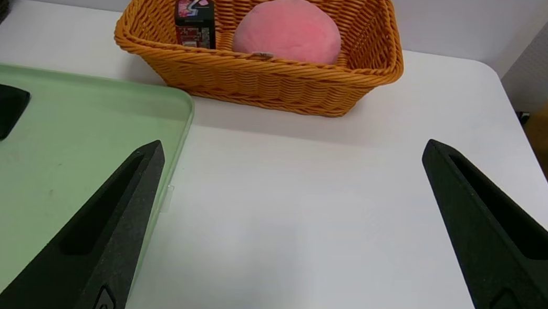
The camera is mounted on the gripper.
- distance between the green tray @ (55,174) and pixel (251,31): 24.1 cm.
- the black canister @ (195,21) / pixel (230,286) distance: 25.7 cm.
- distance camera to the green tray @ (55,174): 32.2 cm.
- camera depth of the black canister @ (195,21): 34.8 cm.
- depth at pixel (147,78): 42.6 cm.
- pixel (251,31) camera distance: 35.5 cm.
